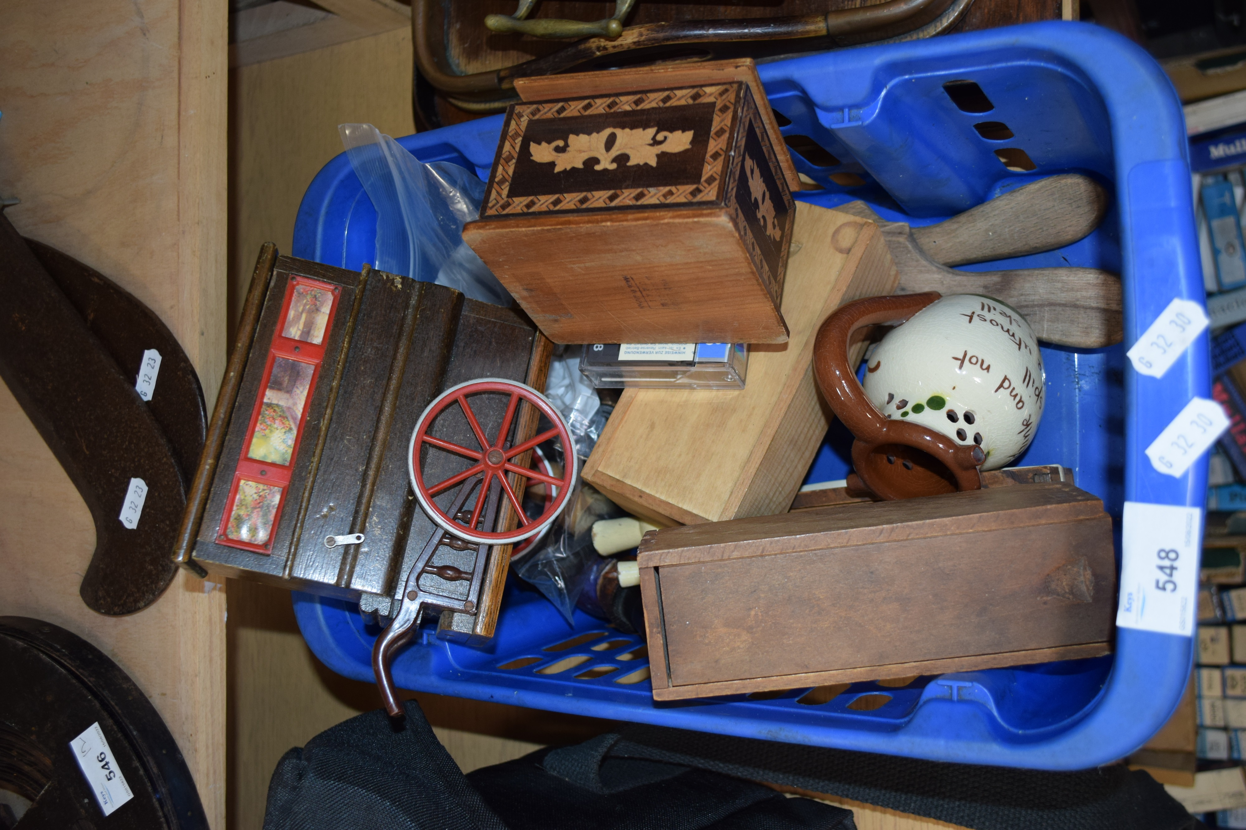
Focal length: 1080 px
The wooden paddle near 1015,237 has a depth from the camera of 67.3 cm.
